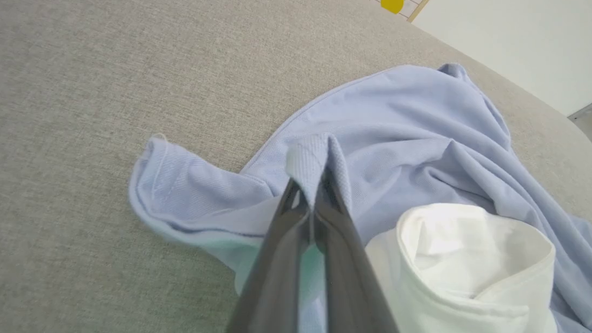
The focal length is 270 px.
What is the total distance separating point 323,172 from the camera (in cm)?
9.6

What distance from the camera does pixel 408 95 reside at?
0.25 metres

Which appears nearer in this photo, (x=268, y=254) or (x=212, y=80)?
(x=268, y=254)

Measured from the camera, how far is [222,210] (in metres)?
0.15

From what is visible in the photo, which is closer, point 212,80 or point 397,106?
point 212,80

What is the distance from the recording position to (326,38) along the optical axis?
271 millimetres

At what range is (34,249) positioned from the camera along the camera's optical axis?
0.12m

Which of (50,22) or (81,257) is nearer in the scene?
(81,257)

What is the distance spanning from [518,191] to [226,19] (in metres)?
0.31

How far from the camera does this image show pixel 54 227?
0.13 m

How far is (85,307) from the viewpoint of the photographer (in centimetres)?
12.6

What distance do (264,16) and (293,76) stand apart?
76 millimetres

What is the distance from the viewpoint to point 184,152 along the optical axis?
0.15 meters

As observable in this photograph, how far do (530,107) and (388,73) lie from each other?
37.5 centimetres

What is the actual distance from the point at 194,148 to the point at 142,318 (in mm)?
96

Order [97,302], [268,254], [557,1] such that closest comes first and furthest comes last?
[268,254] → [97,302] → [557,1]

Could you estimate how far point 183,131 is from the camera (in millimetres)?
172

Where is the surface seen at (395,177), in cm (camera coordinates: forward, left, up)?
(20.0, -7.5, -0.8)

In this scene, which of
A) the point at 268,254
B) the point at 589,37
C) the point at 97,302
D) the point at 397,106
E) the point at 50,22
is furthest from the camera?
the point at 589,37

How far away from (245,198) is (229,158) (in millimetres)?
37

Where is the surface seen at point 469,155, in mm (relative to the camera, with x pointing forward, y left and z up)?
(222, -149, 10)

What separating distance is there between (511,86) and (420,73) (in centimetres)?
33.9

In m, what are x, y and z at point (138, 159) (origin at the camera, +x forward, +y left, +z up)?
(0.155, 0.092, 0.004)
